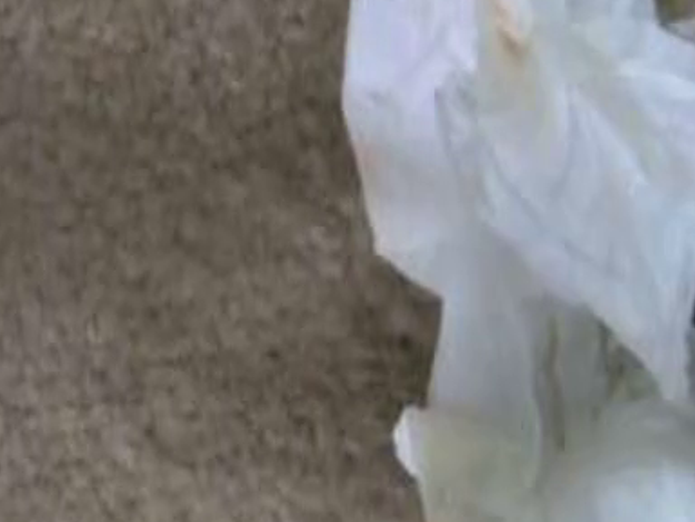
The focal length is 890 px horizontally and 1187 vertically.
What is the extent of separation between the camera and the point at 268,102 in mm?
119

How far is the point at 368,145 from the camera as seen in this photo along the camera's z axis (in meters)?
0.11

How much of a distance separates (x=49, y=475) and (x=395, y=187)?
56 mm

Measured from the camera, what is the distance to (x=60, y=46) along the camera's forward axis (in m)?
0.11

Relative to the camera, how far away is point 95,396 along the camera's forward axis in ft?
0.39

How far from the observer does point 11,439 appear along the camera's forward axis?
118 mm

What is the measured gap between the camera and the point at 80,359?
119mm

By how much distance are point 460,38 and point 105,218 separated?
0.05 meters

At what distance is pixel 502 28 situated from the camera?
4.12 inches

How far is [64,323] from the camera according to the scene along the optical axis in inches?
4.64

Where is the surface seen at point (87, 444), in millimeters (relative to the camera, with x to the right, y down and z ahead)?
(-36, 19, 120)

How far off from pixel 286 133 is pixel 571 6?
0.04 m

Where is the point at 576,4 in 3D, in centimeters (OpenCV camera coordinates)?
(2.6, -2.3, 10.9)

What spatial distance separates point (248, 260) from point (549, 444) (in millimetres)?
41
